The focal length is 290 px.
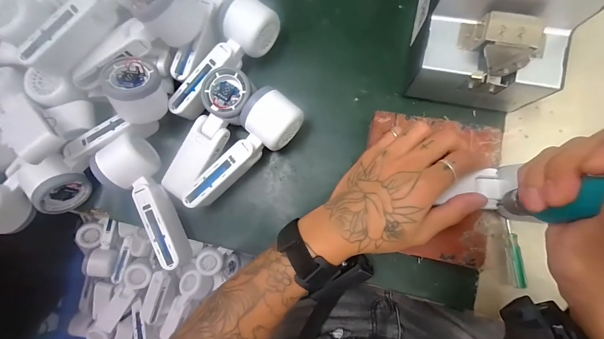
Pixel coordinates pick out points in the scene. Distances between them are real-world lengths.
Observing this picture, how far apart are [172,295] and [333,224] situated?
52.2 centimetres

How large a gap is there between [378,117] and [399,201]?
106mm

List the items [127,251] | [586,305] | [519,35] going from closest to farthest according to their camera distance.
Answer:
[586,305] → [519,35] → [127,251]

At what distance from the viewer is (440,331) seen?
0.449 meters

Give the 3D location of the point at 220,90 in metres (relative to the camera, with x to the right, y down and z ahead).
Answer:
(-0.092, -0.089, 0.324)

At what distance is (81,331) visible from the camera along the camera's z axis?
65.2 cm

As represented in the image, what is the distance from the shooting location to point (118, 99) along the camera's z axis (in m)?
0.300

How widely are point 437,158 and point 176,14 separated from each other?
0.304 m

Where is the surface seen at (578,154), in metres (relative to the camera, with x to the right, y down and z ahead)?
(0.160, -0.009, 0.166)

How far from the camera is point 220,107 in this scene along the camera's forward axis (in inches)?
12.74

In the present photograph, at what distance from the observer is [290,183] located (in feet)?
1.154

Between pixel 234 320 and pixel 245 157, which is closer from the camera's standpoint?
pixel 234 320

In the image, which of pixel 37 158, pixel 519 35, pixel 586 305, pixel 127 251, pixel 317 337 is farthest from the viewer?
pixel 127 251

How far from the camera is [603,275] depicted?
0.165 meters

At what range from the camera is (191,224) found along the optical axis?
36.0cm

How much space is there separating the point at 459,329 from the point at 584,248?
0.368 m

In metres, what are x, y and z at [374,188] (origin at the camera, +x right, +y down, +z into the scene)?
(0.064, 0.017, 0.253)

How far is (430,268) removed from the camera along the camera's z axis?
0.327 m

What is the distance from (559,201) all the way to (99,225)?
0.748 metres

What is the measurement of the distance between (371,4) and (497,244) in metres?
0.324

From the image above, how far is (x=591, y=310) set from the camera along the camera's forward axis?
188mm

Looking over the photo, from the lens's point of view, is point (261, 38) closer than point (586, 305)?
No

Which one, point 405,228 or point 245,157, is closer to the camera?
point 405,228
